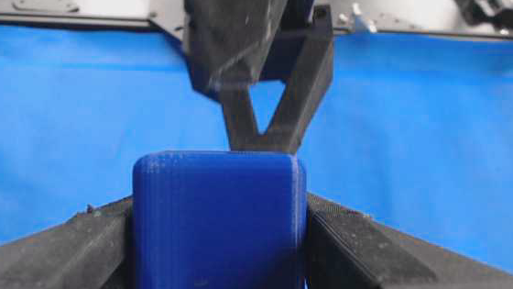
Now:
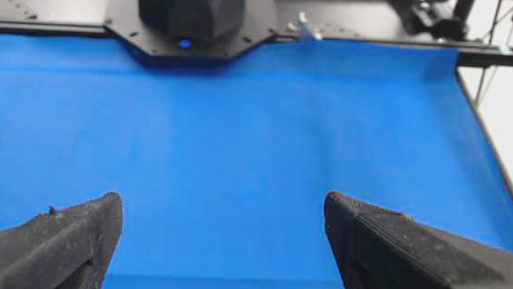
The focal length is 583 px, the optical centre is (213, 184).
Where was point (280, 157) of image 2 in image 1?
[333, 160]
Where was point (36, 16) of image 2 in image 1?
[78, 10]
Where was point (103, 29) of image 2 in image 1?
[148, 23]
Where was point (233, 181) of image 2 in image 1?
hidden
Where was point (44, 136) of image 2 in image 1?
[88, 137]
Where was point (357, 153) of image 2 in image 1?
[415, 157]
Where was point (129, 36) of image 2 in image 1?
[174, 30]
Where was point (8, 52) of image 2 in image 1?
[51, 48]
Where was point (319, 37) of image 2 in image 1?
[373, 29]
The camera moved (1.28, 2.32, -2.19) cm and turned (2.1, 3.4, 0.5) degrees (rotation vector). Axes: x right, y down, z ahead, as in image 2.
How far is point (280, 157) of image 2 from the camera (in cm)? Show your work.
In image 1: (333, 160)
Lens distortion: small
With the camera's turn undone = (333, 160) rotated by (-2.1, -3.4, -0.5) degrees = (297, 181)
Shift in y = 181 - 157 = 24 px
Pixels from centre = 181 - 184 = -3 px
Depth = (focal length * move down - pixels from centre * move ahead) / shift = (583 * 2.32 - (-3) * (-2.19)) / 24 = (1352.56 - 6.57) / 24 = 1345.99 / 24 = 56.1 cm
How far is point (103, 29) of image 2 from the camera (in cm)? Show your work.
In image 1: (148, 23)
Lens distortion: small
With the camera's turn undone = (148, 23) rotated by (-2.1, -3.4, -0.5) degrees = (112, 45)
Shift in y = 45 - 29 = 16 px
Pixels from centre = 45 - 184 = -139 px
Depth = (focal length * move down - pixels from centre * move ahead) / shift = (583 * 2.32 - (-139) * (-2.19)) / 16 = (1352.56 - 304.41) / 16 = 1048.15 / 16 = 65.5 cm
